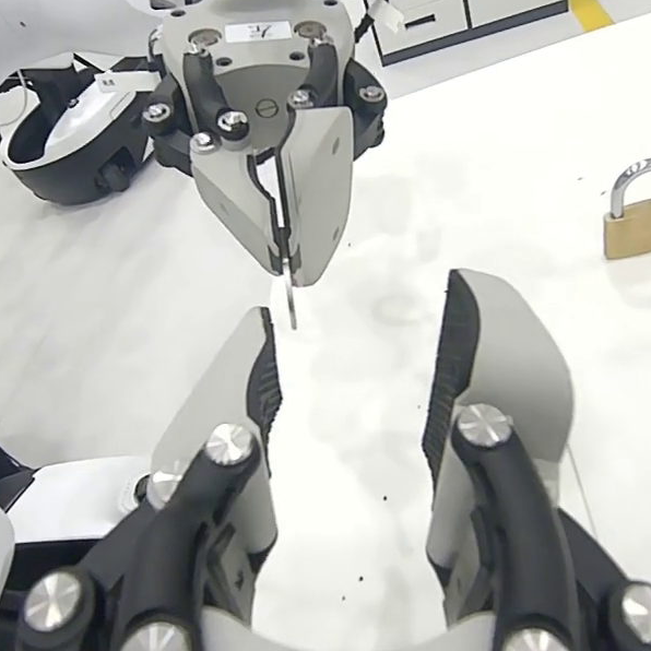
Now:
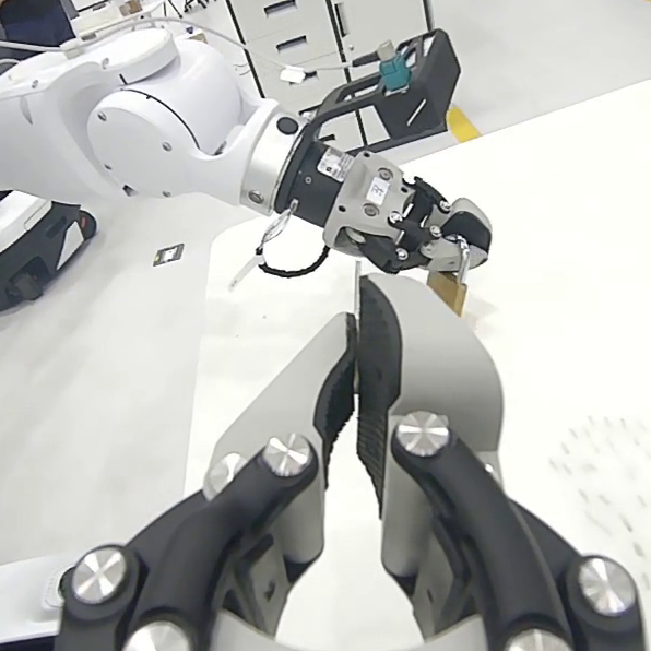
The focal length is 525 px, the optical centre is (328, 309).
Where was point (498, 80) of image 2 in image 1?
out of view
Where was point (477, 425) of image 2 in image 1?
moved
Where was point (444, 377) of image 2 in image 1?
moved
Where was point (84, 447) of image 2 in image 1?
[166, 343]
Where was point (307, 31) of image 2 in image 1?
out of view
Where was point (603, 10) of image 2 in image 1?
out of view
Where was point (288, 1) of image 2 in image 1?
out of view
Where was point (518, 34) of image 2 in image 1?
out of view
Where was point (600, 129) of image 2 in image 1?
out of view
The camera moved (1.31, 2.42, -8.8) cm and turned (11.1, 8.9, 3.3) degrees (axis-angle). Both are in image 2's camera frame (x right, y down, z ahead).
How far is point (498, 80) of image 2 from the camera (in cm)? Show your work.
In image 1: out of view, so can't triangulate
Depth: about 285.3 cm
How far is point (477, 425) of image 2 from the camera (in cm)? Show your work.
In image 1: it moved, so can't triangulate
Depth: about 9.4 cm
